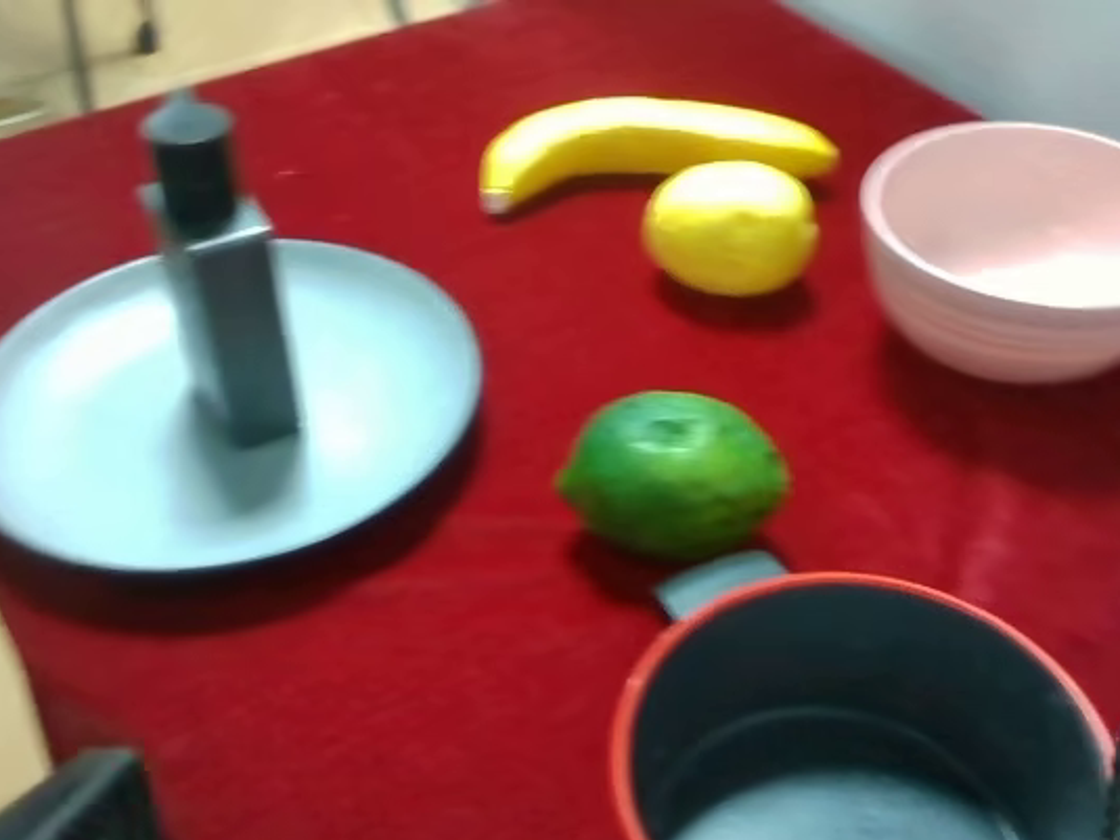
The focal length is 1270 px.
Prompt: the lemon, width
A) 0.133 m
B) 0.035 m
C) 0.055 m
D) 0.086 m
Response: D) 0.086 m

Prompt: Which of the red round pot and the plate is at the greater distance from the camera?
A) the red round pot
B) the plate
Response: B) the plate

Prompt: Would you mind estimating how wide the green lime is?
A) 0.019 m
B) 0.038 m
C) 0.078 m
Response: C) 0.078 m

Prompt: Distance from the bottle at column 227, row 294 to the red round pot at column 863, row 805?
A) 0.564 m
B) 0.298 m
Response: B) 0.298 m

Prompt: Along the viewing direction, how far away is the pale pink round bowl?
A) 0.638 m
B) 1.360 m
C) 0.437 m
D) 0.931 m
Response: A) 0.638 m

